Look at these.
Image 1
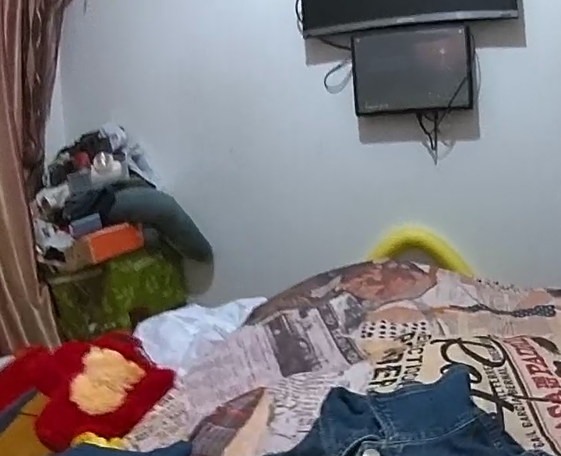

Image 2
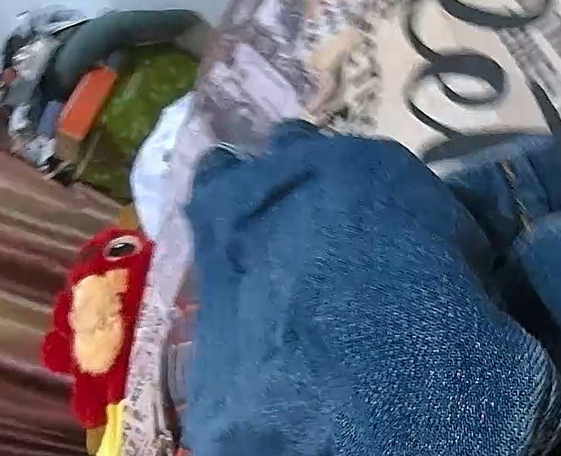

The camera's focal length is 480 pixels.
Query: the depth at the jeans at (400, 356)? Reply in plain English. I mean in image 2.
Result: Seen from the camera, the jeans at (400, 356) lie at a depth of 9 cm.
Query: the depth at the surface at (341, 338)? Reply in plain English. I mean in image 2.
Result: Relative to the camera, the surface at (341, 338) sits at a depth of 10 cm.
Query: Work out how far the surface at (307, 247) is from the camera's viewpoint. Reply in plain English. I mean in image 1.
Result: The scene depth at the surface at (307, 247) is 190 cm.
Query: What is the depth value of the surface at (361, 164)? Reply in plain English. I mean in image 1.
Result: The distance from the camera to the surface at (361, 164) is 174 cm.
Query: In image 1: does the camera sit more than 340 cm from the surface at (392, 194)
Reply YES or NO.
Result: NO
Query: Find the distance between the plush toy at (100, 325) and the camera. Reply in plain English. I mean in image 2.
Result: The distance between the lens and the plush toy at (100, 325) is 66 cm.
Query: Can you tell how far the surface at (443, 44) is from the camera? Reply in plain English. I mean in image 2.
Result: The camera's distance to the surface at (443, 44) comes out to 23 cm.
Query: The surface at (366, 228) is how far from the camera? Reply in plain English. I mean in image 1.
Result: Relative to the camera, the surface at (366, 228) sits at a depth of 178 cm.
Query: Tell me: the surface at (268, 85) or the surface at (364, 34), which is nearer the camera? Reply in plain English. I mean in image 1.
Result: Between the surface at (268, 85) and the surface at (364, 34), the one more in the foreground is the surface at (364, 34).
